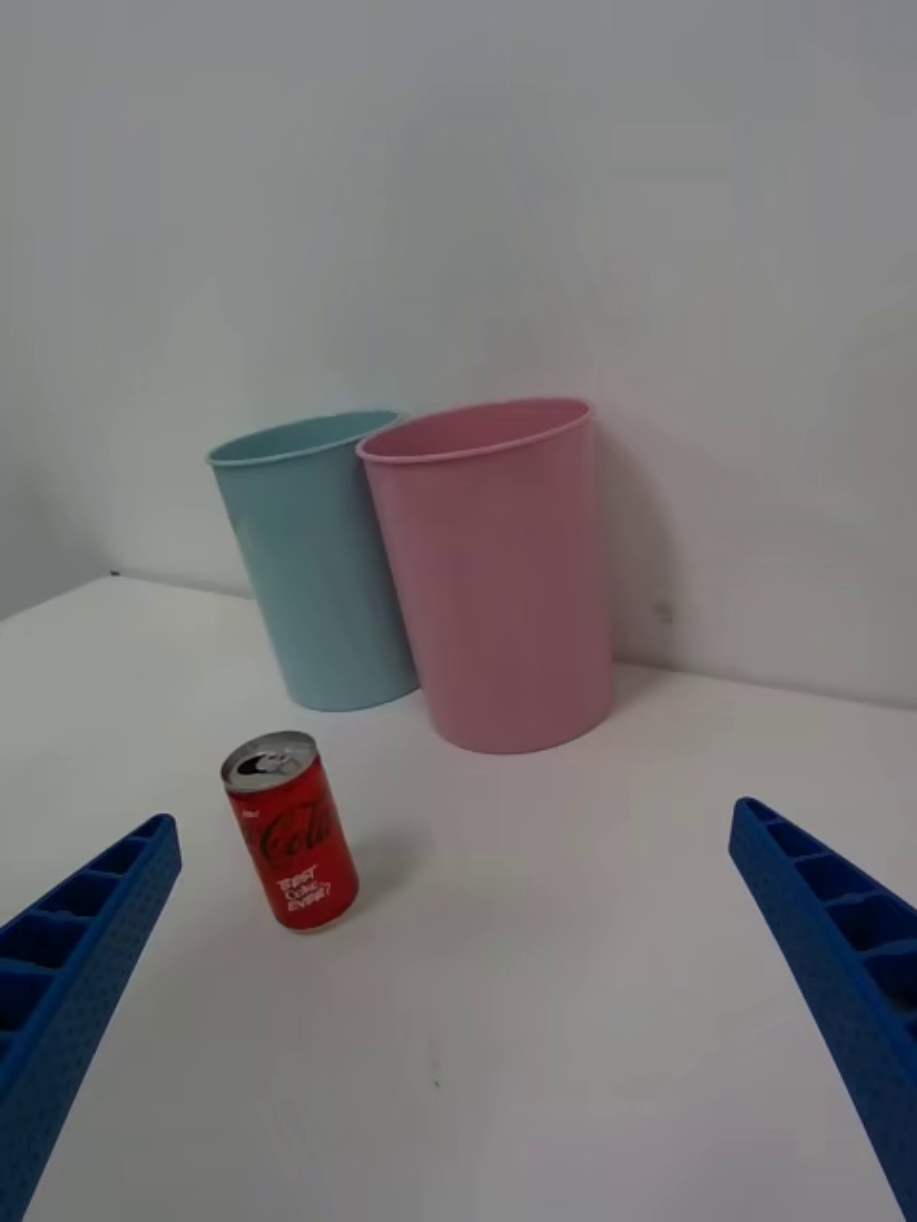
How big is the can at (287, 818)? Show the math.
True span ≈ 11.1 cm
Edge pixels: (261, 738), (323, 925)
Span in the image = sqrt((323 - 261)^2 + (925 - 738)^2) = 197 px
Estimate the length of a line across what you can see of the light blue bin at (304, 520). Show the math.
True span ≈ 26.2 cm
Edge pixels: (299, 422), (343, 709)
Span in the image = sqrt((343 - 299)^2 + (709 - 422)^2) = 290 px
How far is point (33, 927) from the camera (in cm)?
11.5
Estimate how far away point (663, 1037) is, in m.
0.330
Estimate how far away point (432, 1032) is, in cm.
35.3
